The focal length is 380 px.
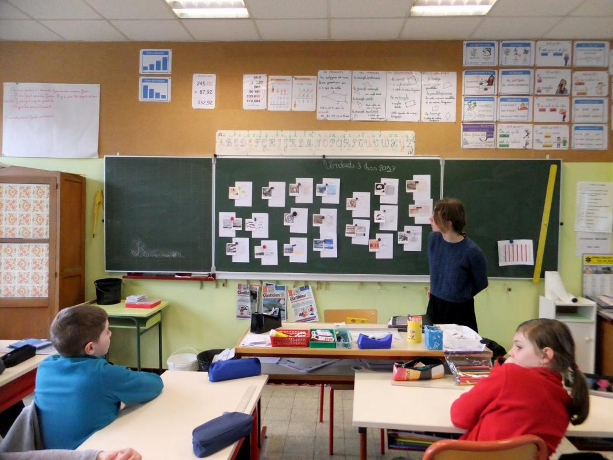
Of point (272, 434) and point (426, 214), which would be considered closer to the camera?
point (272, 434)

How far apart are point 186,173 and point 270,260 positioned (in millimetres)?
1117

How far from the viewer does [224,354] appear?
2117mm

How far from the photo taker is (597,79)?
134 inches

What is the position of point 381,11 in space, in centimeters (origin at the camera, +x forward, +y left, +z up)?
(300, -58, 171)

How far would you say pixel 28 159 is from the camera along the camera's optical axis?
364cm

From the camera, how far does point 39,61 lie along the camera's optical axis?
3617 mm

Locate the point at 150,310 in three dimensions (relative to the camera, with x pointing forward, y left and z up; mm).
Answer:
(3283, 1339, -687)

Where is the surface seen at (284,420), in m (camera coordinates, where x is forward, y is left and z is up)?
(2.88, 0.16, -1.43)

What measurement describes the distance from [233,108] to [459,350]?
2.77 meters

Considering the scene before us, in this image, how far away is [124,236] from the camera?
358 cm

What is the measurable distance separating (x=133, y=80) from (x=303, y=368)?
3065 millimetres

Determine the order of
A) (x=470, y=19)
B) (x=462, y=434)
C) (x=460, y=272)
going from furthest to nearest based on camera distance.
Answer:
(x=470, y=19)
(x=460, y=272)
(x=462, y=434)

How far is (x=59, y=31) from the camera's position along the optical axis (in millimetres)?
3426

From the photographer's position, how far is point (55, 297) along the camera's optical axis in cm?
324

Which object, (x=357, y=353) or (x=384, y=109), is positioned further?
(x=384, y=109)

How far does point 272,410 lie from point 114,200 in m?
2.35

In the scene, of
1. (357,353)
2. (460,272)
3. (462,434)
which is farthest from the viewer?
(460,272)

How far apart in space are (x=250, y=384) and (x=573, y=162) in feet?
11.1

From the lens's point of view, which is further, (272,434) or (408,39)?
(408,39)

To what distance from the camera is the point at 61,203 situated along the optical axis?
3.24 meters

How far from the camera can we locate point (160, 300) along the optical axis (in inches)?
137

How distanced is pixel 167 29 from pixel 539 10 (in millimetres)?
3048
